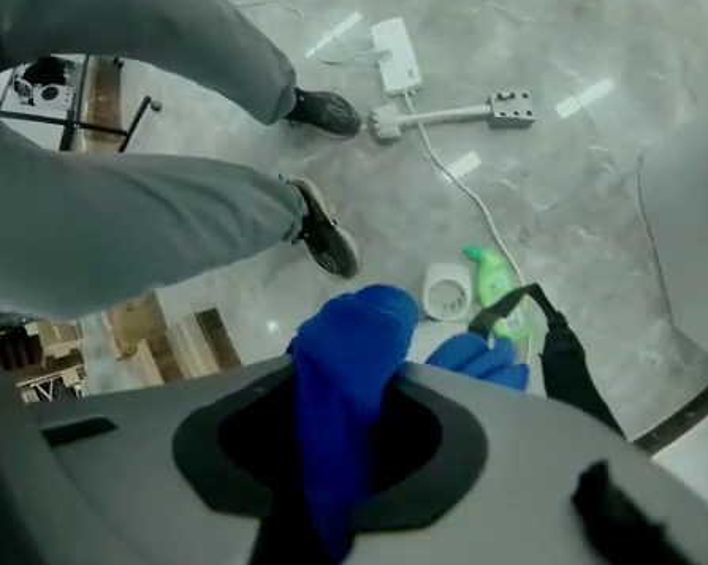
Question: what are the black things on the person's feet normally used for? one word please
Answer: walking

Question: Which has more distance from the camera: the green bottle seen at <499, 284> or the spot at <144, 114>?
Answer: Probably the spot at <144, 114>.

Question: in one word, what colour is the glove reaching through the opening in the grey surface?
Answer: blue

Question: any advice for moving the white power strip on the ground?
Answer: unplug it first, keep it dry

